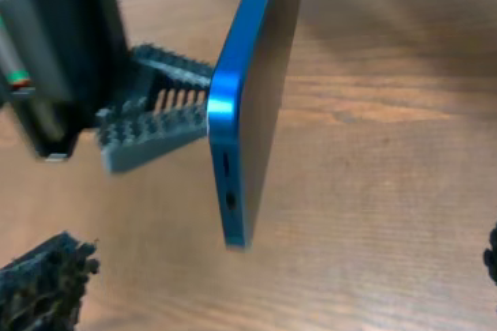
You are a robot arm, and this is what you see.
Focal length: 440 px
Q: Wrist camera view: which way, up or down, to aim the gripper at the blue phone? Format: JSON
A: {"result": "up"}
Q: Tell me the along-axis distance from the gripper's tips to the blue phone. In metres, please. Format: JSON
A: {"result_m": 0.026}
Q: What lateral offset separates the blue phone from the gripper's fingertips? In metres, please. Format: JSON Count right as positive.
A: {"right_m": -0.007}
